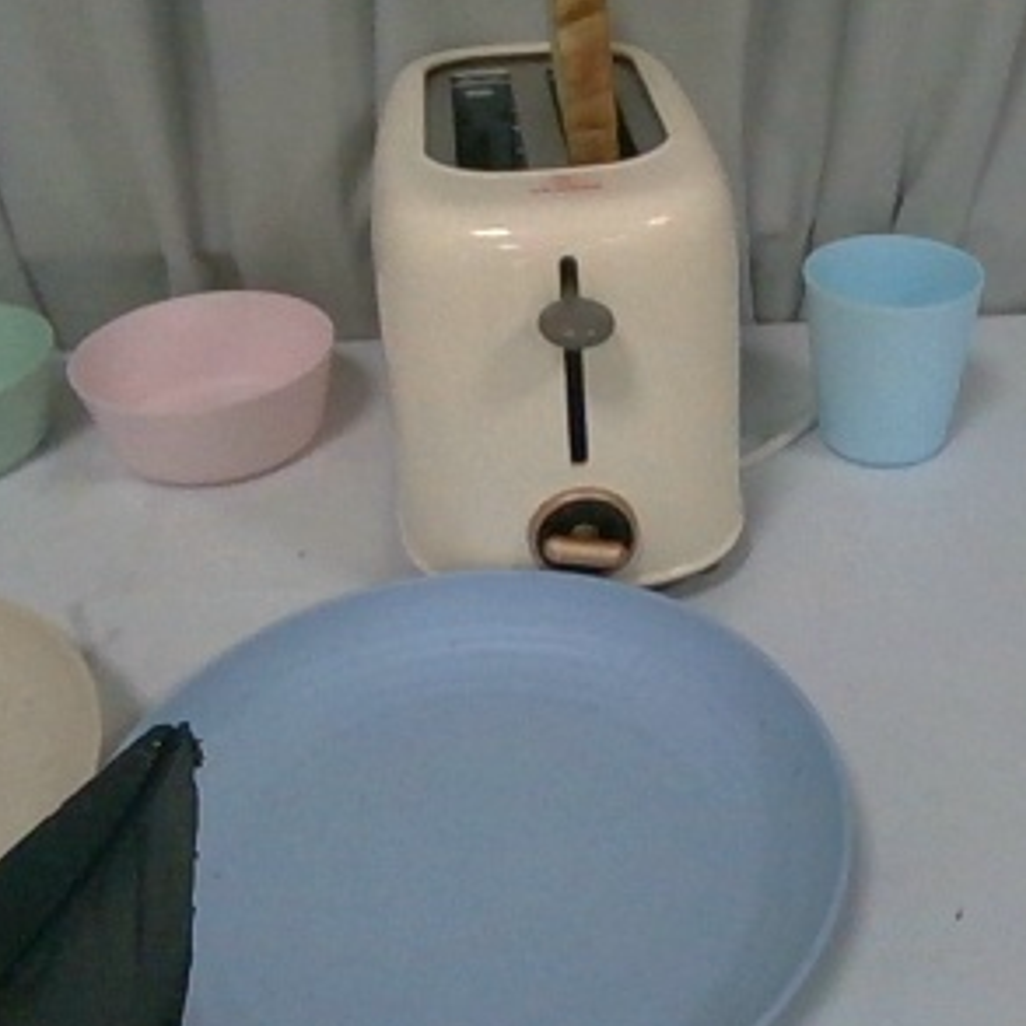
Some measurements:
What's the real length of the blue cup, longest dimension?
(a) 70mm (b) 105mm
(b)

So how far away from us is the toaster in this picture?
(a) 458mm (b) 1276mm (c) 764mm
(a)

Give your best guess for how wide the toaster is.
(a) 125mm (b) 250mm (c) 63mm (d) 500mm
(a)

